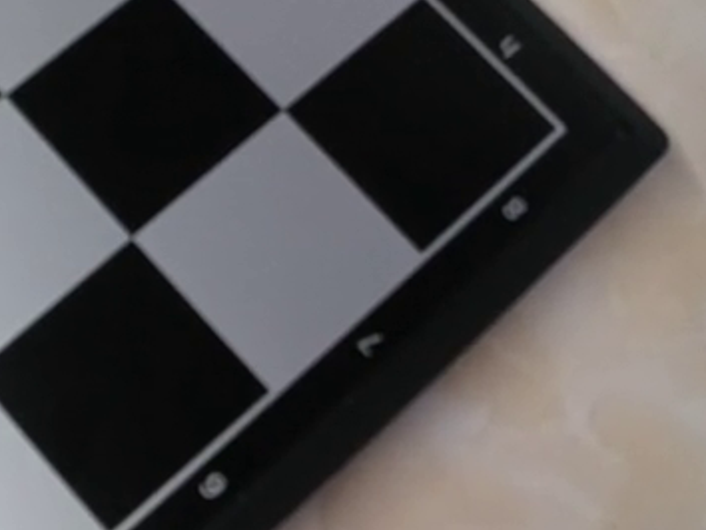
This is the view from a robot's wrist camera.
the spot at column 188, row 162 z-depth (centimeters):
15.5
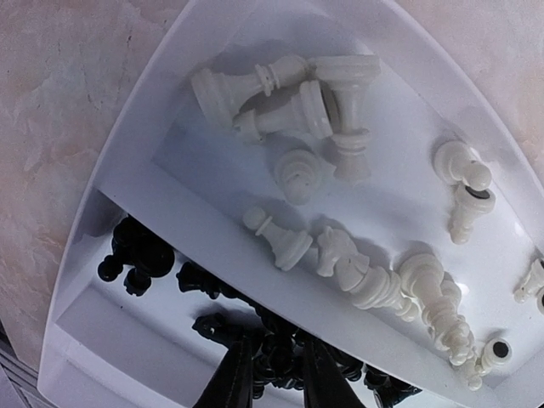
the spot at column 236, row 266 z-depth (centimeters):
9.0
